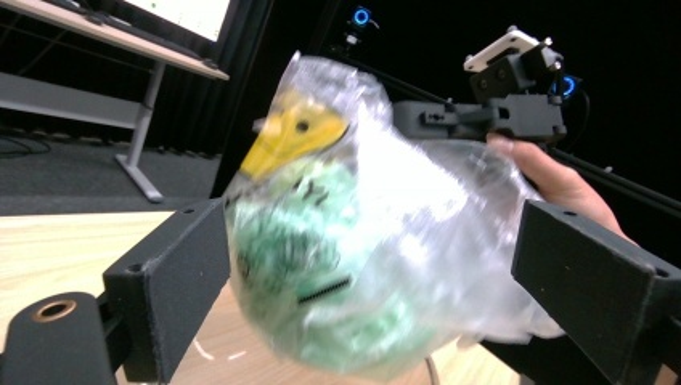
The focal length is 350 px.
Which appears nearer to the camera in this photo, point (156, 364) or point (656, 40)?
point (156, 364)

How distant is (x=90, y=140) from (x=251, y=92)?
1.39 meters

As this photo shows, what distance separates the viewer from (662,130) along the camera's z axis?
41.04 inches

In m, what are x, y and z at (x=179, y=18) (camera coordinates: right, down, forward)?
(-0.968, -1.047, 2.073)

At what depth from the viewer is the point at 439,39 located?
1.42m

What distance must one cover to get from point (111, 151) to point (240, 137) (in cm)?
115.9

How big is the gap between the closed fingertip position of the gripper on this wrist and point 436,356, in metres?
0.45

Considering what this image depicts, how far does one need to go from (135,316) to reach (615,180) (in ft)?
4.28

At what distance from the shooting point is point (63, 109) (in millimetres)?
1763

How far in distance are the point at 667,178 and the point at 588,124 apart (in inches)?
10.43

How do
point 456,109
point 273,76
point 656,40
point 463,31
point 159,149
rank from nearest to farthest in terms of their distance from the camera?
point 456,109, point 656,40, point 463,31, point 273,76, point 159,149

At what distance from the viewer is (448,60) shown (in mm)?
1397

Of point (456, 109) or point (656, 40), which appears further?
point (656, 40)

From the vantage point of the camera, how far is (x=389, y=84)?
148.5 cm

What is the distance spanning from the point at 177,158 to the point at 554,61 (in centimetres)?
271.6

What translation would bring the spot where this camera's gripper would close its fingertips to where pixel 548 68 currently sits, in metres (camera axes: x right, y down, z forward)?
(0.142, -0.099, 0.140)

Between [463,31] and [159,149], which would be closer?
[463,31]

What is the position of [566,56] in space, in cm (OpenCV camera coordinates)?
(76.6, -46.3, 117.5)

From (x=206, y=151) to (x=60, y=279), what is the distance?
8.775ft

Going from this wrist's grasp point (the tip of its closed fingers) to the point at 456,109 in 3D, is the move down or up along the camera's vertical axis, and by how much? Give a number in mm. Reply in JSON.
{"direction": "up", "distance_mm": 64}

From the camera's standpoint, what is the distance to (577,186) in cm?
23.6

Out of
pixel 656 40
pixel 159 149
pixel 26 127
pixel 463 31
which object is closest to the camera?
pixel 656 40

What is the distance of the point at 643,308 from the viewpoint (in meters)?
0.07

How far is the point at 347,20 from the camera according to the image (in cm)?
164.0

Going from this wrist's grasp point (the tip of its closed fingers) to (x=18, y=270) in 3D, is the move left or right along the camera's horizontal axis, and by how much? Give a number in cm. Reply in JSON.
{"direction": "left", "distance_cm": 30.9}

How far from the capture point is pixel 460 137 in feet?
0.79

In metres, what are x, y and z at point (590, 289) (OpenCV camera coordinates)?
(0.060, 0.023, 0.083)
